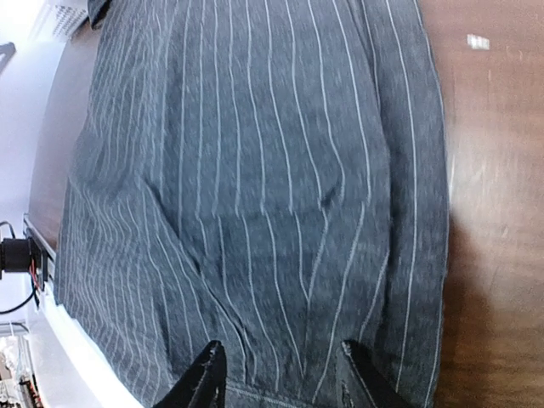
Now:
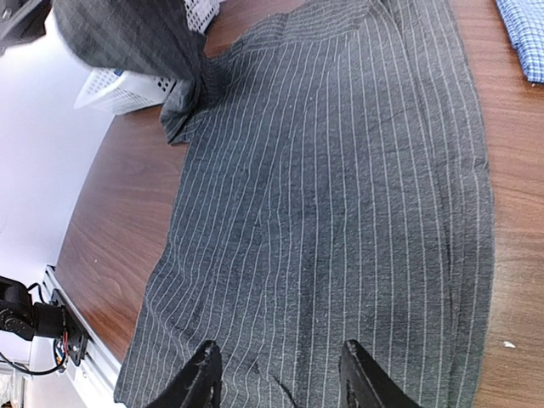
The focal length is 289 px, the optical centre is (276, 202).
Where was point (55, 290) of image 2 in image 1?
[27, 228]
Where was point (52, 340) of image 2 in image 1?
[30, 280]
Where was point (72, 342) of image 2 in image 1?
[37, 267]
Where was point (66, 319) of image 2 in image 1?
[32, 248]
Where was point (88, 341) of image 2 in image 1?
[49, 261]
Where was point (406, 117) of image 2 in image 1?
out of view
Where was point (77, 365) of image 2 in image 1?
[43, 289]
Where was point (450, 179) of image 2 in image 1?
out of view
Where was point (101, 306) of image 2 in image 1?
[52, 216]
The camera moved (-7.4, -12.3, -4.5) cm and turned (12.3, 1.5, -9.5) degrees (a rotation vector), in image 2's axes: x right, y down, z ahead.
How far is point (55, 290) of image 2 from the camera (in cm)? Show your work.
In image 1: (27, 228)
Lens distortion: too large to triangulate
Depth by eye ≈ 45.5 cm
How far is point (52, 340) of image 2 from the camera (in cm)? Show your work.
In image 1: (30, 280)
Lens distortion: too large to triangulate
Depth by eye ≈ 41.4 cm
